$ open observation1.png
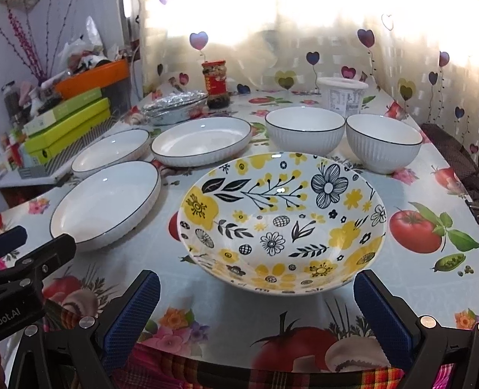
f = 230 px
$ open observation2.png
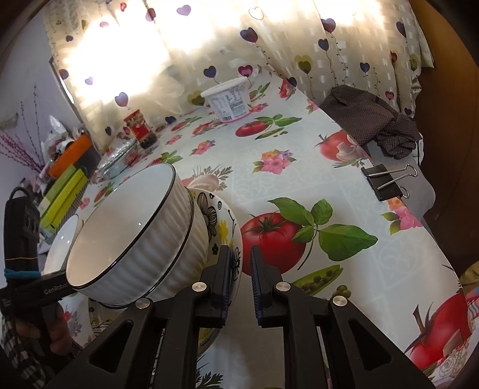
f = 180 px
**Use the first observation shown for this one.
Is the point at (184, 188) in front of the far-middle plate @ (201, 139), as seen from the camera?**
Yes.

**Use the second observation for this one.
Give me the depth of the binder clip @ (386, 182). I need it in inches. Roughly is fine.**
Looks like 6 in.

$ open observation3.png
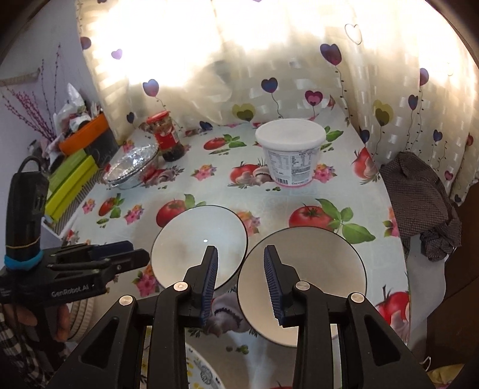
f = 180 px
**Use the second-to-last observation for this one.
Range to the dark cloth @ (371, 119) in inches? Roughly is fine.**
The depth is 16 in.

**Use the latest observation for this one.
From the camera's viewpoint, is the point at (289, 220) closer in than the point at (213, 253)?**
No.

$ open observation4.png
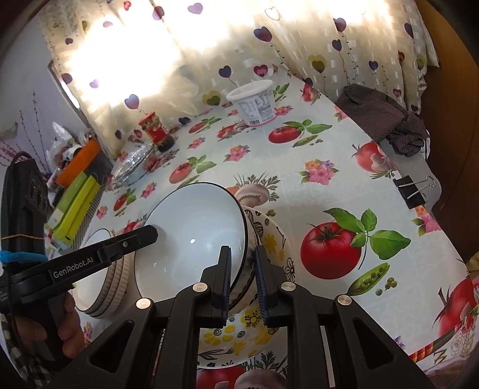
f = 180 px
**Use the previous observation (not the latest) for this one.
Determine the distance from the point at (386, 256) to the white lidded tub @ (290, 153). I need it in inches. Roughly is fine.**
About 8 in, straight-line.

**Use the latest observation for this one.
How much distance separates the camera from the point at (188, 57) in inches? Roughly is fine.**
Roughly 18 in from the viewpoint.

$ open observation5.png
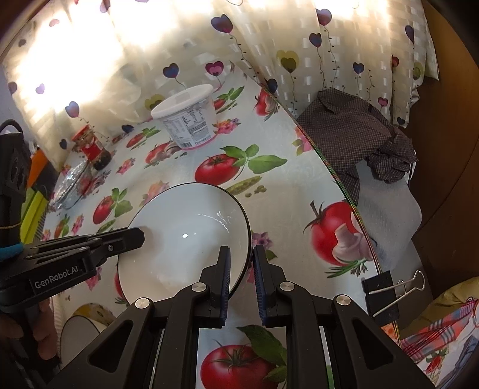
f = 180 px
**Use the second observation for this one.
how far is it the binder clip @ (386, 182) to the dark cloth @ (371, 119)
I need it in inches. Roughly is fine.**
Looks like 17 in.

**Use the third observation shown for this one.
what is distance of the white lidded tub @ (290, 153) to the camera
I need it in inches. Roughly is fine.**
Roughly 10 in.

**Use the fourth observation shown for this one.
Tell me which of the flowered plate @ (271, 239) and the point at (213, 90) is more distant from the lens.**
The point at (213, 90) lies farther out.

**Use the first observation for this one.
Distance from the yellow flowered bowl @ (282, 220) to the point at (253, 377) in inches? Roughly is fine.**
Estimated: 6 in.

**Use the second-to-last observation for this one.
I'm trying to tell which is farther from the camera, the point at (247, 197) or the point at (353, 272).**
The point at (247, 197).

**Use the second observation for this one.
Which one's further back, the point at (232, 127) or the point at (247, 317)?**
The point at (232, 127) is the more distant one.

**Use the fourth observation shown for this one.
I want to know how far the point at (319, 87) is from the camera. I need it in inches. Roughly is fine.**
21 in from the camera.

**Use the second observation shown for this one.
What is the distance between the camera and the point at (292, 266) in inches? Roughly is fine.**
Looks like 6 in.

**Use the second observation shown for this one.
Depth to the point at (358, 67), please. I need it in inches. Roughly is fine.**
Estimated at 18 in.

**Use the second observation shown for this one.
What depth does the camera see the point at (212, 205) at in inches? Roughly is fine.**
Roughly 6 in from the viewpoint.

